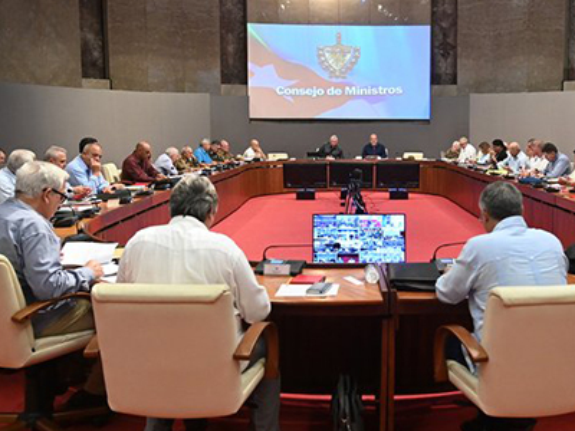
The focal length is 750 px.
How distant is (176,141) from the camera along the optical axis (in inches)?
575

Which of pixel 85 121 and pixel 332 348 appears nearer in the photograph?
pixel 332 348

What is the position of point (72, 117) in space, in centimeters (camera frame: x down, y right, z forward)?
(-158, -344, 1262)

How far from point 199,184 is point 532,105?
1223 centimetres

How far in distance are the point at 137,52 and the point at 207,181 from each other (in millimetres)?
12737

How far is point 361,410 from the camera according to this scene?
9.43ft

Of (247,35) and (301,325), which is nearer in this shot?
(301,325)

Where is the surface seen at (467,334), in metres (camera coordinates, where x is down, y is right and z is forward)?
(0.40, 0.60, 2.47)

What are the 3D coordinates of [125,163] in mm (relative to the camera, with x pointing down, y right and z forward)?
(-588, -1810, 8749)

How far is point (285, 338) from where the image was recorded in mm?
3369

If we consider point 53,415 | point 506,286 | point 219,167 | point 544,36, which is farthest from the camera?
point 544,36

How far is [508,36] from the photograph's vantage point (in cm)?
1489

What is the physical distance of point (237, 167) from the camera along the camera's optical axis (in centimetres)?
1181

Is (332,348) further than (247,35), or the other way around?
(247,35)

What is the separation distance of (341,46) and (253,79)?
186 centimetres

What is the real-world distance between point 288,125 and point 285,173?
6.38ft

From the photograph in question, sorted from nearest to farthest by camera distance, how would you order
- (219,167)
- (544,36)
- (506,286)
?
(506,286), (219,167), (544,36)

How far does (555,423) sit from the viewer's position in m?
3.05

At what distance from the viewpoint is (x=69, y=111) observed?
12.6m

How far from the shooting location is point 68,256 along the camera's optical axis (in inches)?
141

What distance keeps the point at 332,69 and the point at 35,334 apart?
12707mm

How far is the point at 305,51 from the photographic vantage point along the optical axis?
15110 mm

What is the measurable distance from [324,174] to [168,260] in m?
11.1
